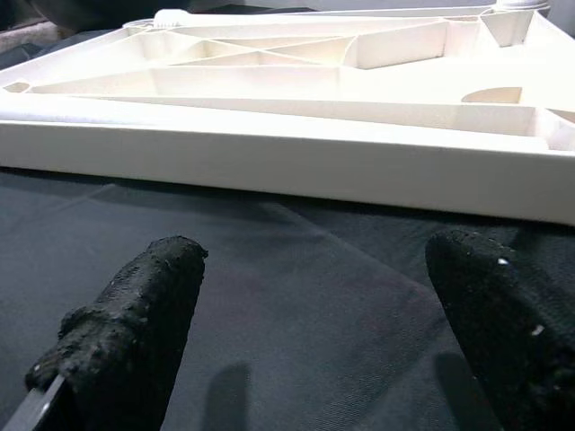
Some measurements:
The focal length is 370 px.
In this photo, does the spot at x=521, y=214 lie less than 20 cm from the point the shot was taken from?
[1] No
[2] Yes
2
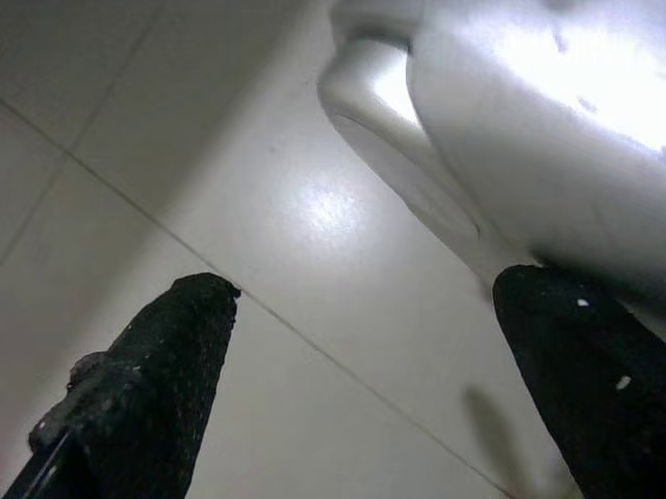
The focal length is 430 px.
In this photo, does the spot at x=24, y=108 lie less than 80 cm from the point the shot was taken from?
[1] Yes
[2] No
1
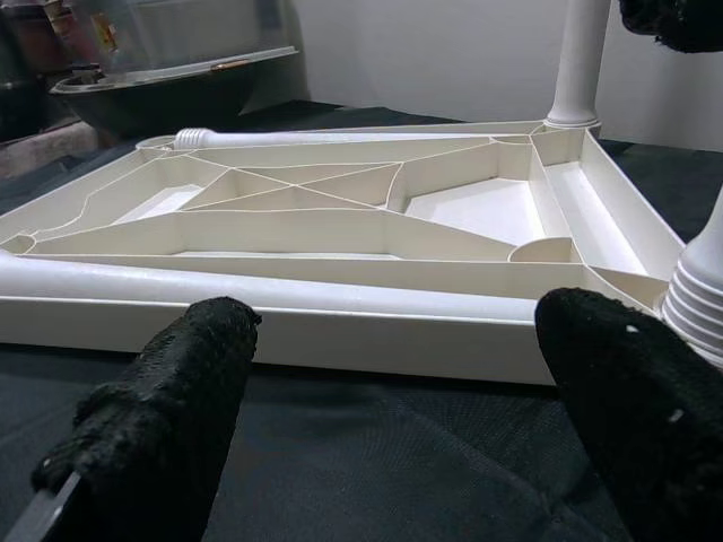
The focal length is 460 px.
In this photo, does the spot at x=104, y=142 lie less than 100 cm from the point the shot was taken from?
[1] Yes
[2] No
1
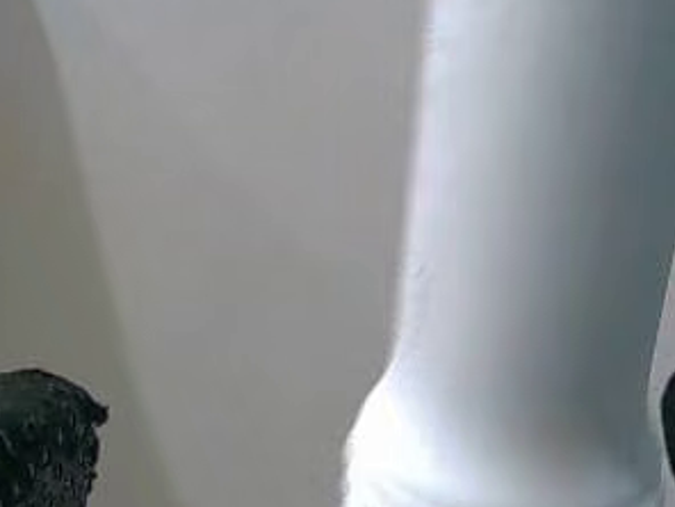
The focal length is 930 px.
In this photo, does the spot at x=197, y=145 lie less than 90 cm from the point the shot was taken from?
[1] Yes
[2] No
1
